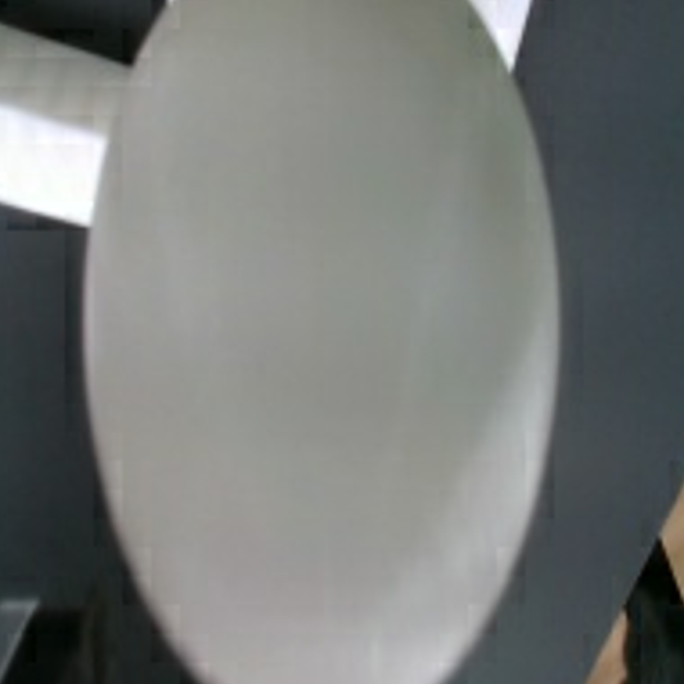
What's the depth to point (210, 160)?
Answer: 62 millimeters.
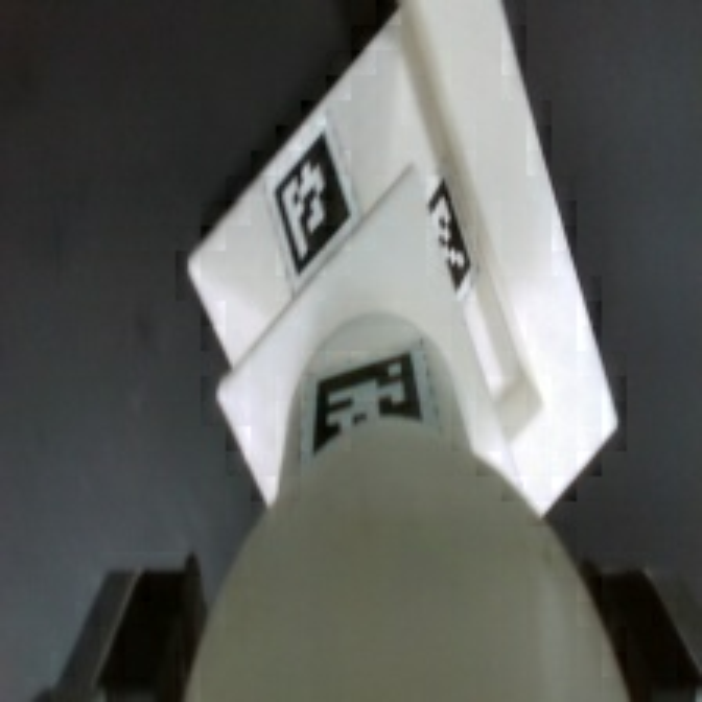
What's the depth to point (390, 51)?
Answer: 159 millimeters.
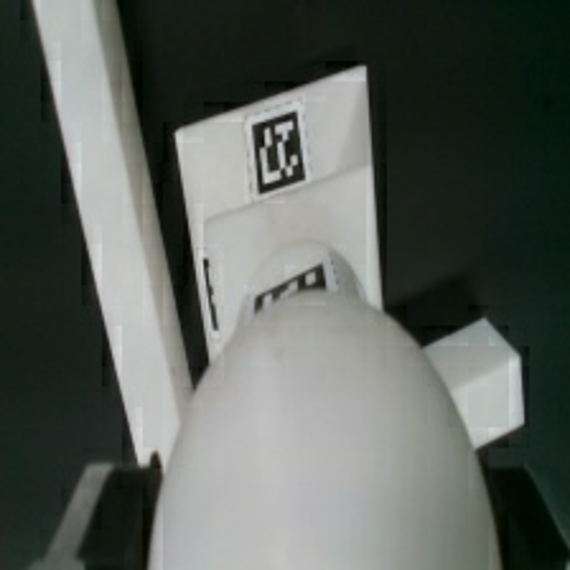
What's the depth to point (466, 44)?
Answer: 190 millimeters.
